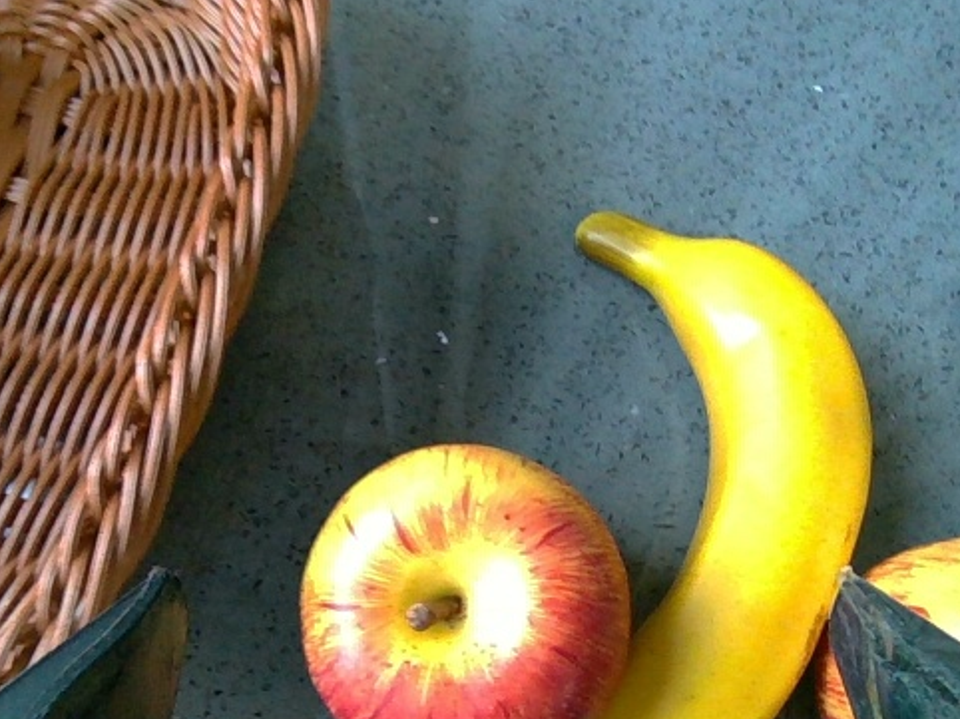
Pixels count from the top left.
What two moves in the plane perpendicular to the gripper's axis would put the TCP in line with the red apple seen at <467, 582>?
Left 0.1 cm / down 3.7 cm.

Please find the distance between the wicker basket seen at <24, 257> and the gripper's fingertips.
19.8 cm.

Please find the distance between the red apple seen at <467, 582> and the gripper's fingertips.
5.9 cm.

